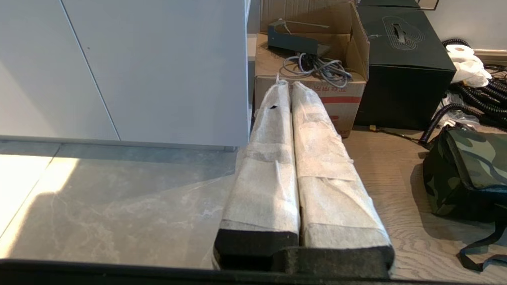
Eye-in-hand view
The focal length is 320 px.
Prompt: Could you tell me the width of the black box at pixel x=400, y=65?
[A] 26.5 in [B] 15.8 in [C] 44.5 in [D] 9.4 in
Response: D

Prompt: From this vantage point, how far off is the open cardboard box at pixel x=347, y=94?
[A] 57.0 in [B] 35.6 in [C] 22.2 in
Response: B

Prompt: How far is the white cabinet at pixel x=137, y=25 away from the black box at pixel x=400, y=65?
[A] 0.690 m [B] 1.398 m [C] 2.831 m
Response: A

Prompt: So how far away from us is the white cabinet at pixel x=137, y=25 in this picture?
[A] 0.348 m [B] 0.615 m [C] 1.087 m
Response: B

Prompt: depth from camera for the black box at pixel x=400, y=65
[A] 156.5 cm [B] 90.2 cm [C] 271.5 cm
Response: B

